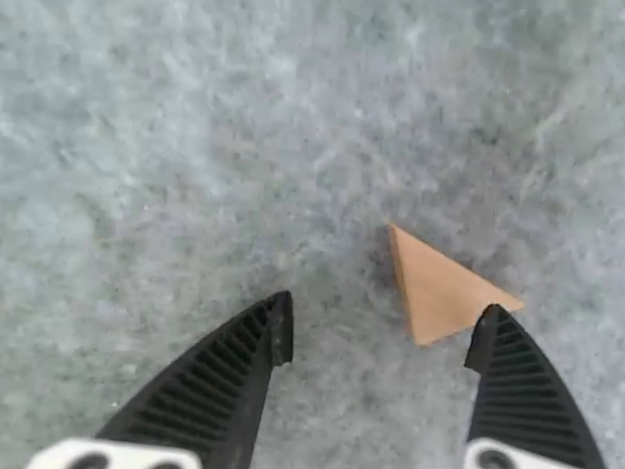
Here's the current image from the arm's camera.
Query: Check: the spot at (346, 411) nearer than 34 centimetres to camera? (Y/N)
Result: Y
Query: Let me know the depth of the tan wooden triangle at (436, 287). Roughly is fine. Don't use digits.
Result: Thirteen centimetres
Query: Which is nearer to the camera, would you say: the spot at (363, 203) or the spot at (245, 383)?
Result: The spot at (245, 383)
